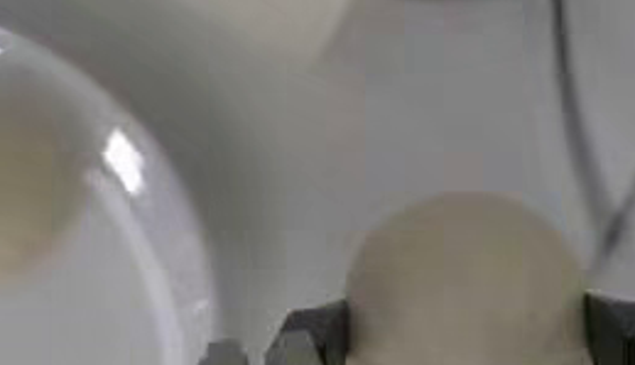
What distance separates the spot at <212, 1> from the camera? About 245 millimetres
What distance separates the spot at <185, 99> from the camera? About 437 millimetres
What distance separates the spot at <378, 309> from the camera? About 232 millimetres
What distance separates the spot at <432, 280> from the camera? About 229 millimetres
What distance separates the spot at <530, 160> from the camera? About 491 millimetres
What distance separates the spot at <621, 37> from the camera? About 501 millimetres
What distance is the spot at <506, 241> from the camera at? About 230 millimetres
